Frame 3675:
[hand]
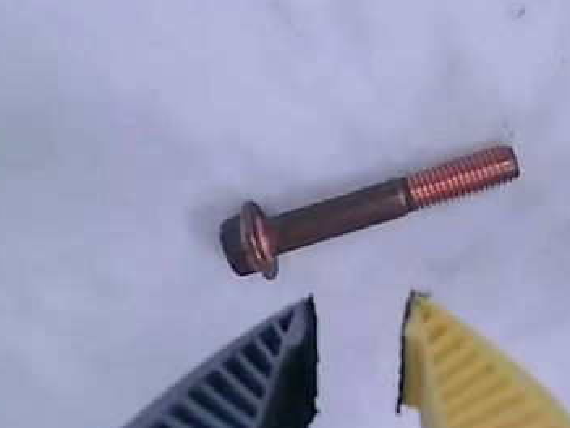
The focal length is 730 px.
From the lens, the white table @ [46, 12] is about 7 inches away.
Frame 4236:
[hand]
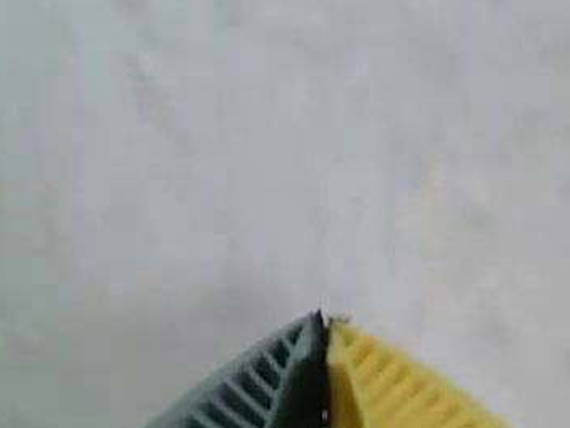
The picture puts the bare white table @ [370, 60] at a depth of 6 inches.
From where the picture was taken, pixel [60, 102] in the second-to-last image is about 7 inches away.
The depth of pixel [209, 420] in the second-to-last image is 4 inches.
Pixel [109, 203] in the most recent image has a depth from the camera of 6 inches.
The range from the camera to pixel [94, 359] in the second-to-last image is 9 inches.
